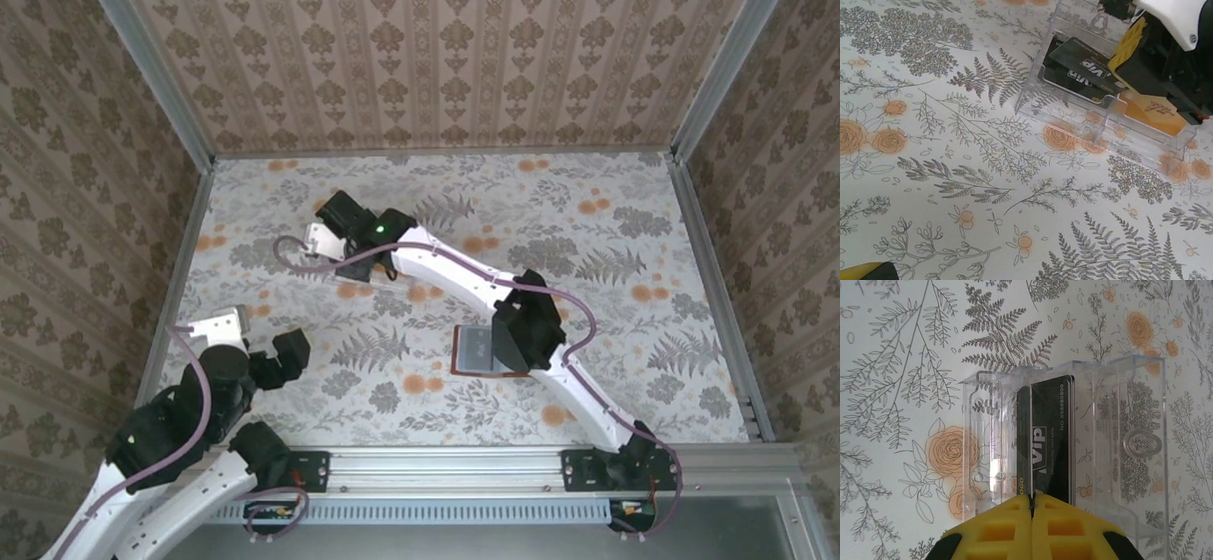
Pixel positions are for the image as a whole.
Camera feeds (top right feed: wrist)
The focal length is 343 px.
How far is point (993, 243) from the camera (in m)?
0.31
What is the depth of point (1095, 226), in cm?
34.6
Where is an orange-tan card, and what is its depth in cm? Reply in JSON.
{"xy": [1160, 116], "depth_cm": 39.3}
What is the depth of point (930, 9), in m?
0.43
